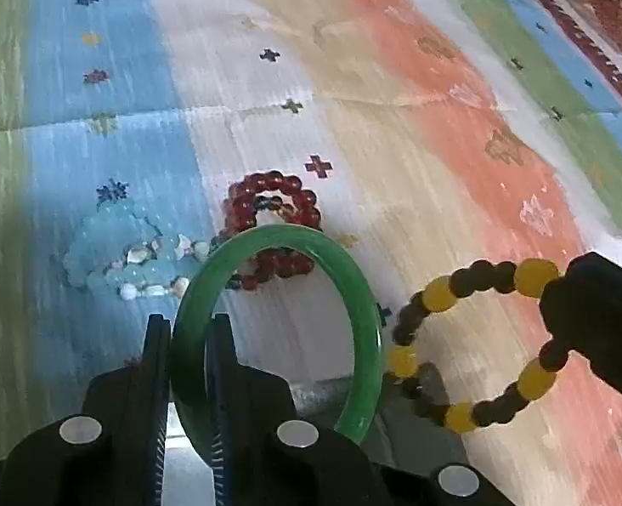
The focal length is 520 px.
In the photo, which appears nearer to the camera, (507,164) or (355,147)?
(355,147)

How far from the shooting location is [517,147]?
445 millimetres

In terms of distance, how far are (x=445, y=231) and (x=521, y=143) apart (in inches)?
6.09

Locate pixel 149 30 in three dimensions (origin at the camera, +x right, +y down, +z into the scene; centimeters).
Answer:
(-13.1, -18.8, 39.5)

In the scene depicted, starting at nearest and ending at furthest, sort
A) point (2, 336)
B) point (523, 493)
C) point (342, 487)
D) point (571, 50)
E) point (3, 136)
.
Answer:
point (342, 487) < point (2, 336) < point (523, 493) < point (3, 136) < point (571, 50)

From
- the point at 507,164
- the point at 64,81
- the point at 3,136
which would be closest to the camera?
the point at 3,136

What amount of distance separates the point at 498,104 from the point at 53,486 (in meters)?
0.50

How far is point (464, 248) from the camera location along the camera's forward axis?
1.201 feet

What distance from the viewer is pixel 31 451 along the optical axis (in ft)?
0.22

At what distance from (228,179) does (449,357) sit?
0.18m

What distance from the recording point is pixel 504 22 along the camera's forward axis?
59.8cm

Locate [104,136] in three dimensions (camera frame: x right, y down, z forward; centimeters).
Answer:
(-13.8, -7.8, 32.5)

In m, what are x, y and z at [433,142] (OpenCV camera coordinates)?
(0.102, -0.086, 0.410)

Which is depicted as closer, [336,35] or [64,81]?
[64,81]

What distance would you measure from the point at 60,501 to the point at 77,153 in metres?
0.29

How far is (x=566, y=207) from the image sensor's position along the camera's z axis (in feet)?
1.41

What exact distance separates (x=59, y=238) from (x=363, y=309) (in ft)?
0.69

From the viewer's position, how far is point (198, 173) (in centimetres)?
33.0

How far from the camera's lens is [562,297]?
5.16 inches

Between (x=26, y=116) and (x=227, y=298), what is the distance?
0.629ft

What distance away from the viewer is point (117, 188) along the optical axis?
1.012 ft

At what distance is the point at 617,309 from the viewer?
0.380 ft

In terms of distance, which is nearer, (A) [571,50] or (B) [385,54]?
(B) [385,54]
